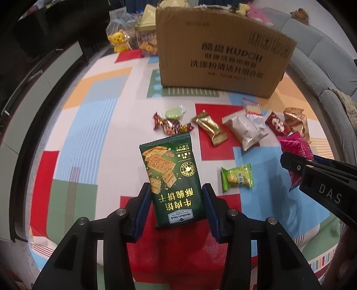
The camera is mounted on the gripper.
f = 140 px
Does the patterned table located at 94,115 lie beyond 94 millimeters of the camera? (yes/no)
Yes.
Estimate the camera's range to the green cracker packet located at 170,178. Use a full sentence.
From the lens, the green cracker packet located at 170,178 is about 118 millimeters away.
How far from the camera would you say the surface at 97,139 is? Use a full sentence.
The surface at 97,139 lies at roughly 195 millimeters from the camera.
